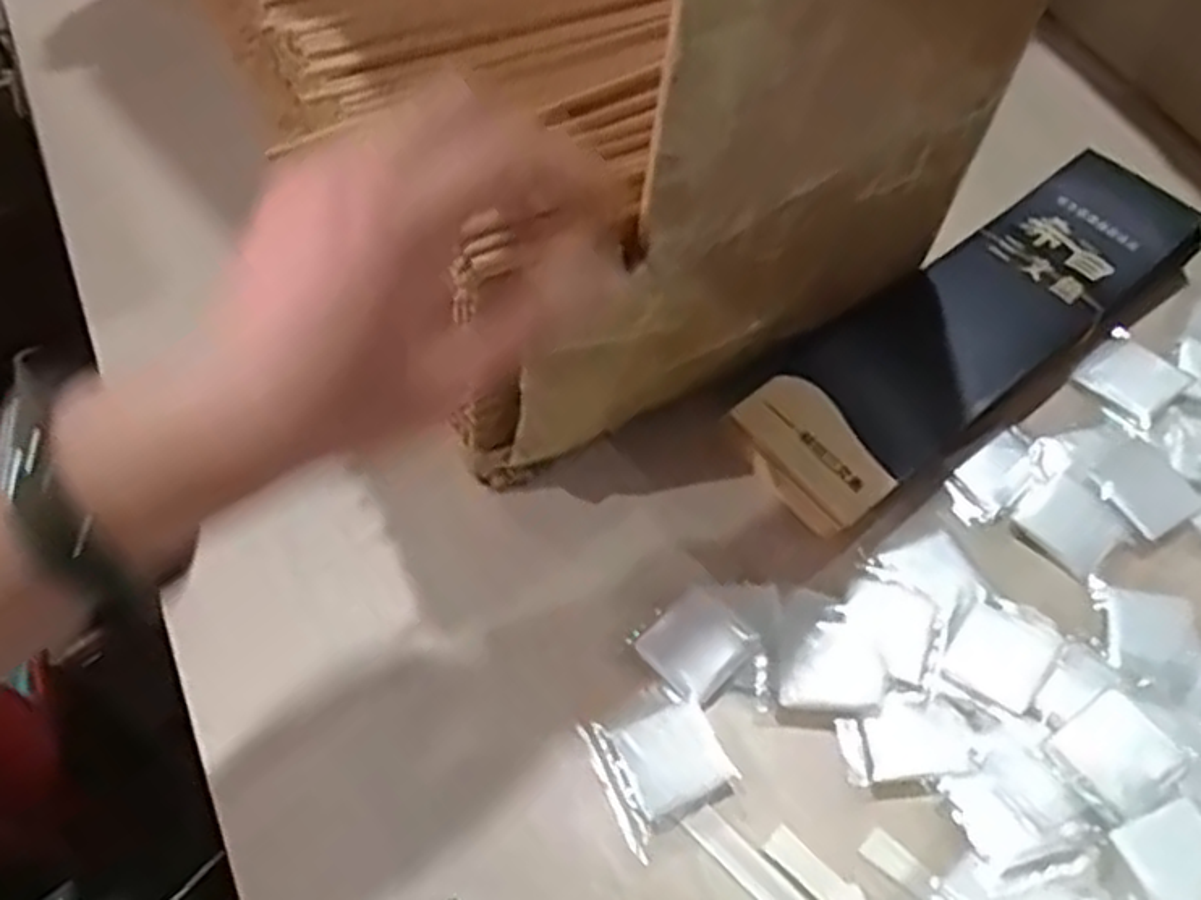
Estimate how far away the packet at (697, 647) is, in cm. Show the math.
Edges: (666, 611), (732, 679)
Actual size ~ 4.0 cm
Apparent size = sqrt((732 - 666)**2 + (679 - 611)**2) = 95 px
Focal length ~ 1010 px
Depth = focal length * actual size / apparent size = 1010 * 4.0 / 95 = 42.5 cm
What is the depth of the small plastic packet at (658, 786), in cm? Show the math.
Edges: (577, 727), (648, 857)
Actual size ~ 6.0 cm
Apparent size = sqrt((648 - 577)**2 + (857 - 727)**2) = 148 px
Depth = focal length * actual size / apparent size = 1010 * 6.0 / 148 = 40.9 cm
